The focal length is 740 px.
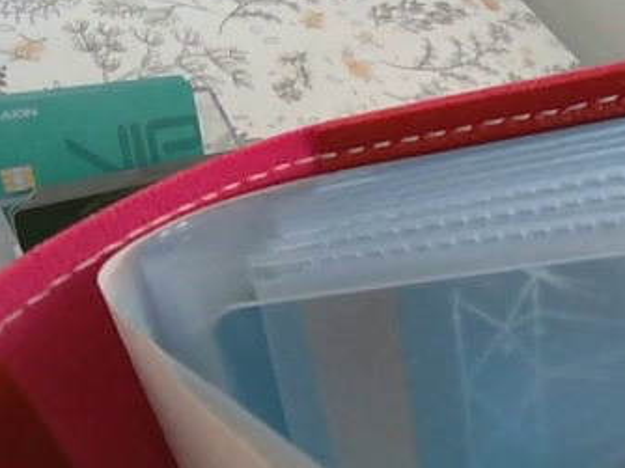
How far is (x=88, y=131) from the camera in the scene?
0.291m

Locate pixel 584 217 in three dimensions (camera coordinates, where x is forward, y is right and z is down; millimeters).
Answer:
(67, 26, -2)

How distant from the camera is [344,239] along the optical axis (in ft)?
0.238

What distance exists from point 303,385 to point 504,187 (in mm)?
30

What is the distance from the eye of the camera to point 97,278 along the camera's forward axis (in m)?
0.073

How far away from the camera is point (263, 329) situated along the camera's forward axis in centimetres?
7.7

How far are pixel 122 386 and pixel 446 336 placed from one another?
0.112 feet

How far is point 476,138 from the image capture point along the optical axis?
2.89 inches

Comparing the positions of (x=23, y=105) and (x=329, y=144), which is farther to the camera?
(x=23, y=105)

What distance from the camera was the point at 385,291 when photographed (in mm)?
73

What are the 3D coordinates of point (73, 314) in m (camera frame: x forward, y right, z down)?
(0.074, -0.023, 0.008)

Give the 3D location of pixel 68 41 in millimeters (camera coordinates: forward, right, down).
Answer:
(411, -124, -98)

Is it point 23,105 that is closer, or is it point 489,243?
point 489,243

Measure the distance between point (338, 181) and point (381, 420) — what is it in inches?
1.05

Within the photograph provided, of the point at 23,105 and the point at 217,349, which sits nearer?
the point at 217,349

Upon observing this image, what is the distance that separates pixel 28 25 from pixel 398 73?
0.227 m

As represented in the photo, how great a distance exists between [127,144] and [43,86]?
4.27 inches

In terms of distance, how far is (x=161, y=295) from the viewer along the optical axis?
0.248ft

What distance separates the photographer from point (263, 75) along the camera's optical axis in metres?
0.455

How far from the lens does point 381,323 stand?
7.5 centimetres

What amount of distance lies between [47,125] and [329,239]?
9.19 inches
